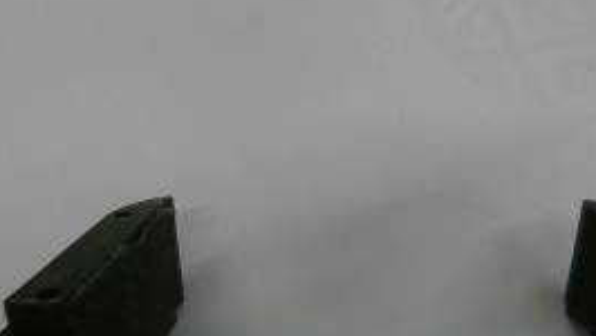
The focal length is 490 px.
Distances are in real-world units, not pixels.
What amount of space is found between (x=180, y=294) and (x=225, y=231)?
0.69 inches

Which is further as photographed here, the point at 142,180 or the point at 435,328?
the point at 142,180

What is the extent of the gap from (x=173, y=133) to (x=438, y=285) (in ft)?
0.246

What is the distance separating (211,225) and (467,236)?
0.058m

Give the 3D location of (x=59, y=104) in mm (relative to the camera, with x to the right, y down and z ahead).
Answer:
(-64, -17, 134)

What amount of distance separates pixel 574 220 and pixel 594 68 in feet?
0.163

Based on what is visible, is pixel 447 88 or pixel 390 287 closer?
pixel 390 287

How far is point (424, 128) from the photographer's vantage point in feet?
0.403

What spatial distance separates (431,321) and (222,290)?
44mm

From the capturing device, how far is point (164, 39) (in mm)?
145

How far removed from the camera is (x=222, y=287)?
4.10 inches

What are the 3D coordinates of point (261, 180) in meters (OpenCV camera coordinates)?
(-0.009, 0.003, 0.118)

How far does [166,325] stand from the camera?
0.092 meters

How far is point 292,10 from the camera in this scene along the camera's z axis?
5.86 inches

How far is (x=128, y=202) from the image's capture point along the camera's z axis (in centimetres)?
11.7

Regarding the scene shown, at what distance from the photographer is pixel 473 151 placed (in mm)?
119

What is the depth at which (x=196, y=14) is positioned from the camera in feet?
0.492

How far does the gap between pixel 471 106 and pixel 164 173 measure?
8.0 cm

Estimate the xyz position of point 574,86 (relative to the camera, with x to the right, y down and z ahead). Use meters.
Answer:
(0.075, -0.022, 0.127)

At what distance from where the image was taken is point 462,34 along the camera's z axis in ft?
0.458
